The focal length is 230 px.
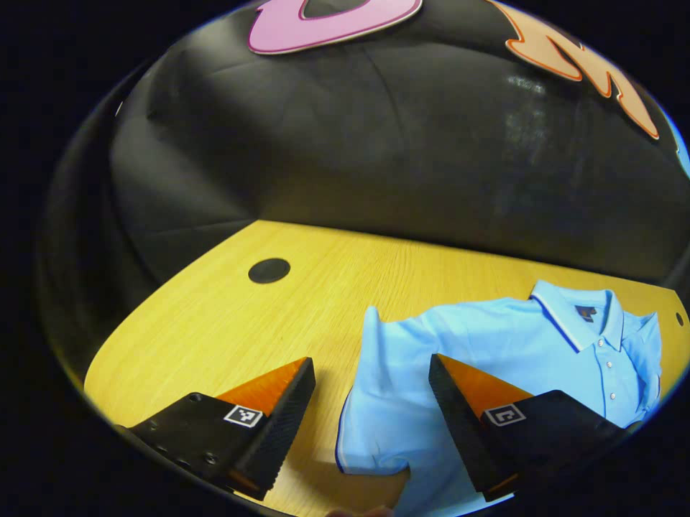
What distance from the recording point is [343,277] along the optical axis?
235 millimetres

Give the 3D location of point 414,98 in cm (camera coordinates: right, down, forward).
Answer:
(6.5, -19.5, 17.9)

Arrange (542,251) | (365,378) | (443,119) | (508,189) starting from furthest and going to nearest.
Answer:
(542,251) → (508,189) → (443,119) → (365,378)

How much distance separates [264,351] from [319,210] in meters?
0.229

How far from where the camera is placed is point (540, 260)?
9.47 inches

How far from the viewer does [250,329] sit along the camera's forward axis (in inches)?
6.87

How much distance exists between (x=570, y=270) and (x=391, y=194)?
0.991 ft

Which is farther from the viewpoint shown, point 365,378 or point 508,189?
point 508,189

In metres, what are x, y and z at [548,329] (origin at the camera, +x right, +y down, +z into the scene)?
(0.200, 0.082, 0.152)

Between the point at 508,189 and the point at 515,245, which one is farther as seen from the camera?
the point at 515,245

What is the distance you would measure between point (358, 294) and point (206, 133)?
0.363 meters

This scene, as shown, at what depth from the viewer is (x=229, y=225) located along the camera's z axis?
372 millimetres

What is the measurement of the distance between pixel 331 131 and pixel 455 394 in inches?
11.72

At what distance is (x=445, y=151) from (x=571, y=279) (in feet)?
0.865

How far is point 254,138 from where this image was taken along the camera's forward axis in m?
0.263

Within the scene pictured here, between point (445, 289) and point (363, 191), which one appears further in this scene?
point (363, 191)

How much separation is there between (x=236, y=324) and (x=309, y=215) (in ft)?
0.684

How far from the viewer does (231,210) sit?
1.177ft

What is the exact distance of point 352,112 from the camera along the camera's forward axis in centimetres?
21.1

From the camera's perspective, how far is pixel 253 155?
28.2cm

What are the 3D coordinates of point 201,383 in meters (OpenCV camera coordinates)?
(-0.112, 0.103, 0.121)

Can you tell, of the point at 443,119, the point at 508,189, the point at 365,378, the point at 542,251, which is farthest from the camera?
the point at 542,251

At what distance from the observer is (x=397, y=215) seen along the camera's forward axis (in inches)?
11.17
